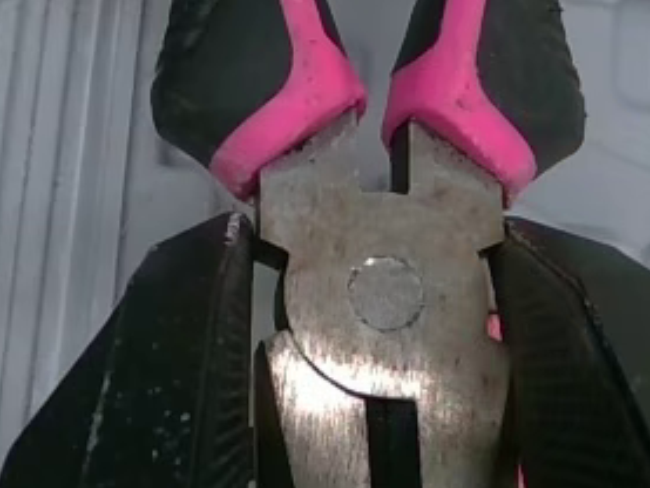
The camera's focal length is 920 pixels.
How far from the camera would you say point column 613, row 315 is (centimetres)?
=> 7.5 centimetres
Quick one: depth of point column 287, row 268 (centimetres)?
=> 9.1 centimetres
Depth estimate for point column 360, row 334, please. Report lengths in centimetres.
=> 8.9 centimetres
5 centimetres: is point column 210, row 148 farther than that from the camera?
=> yes
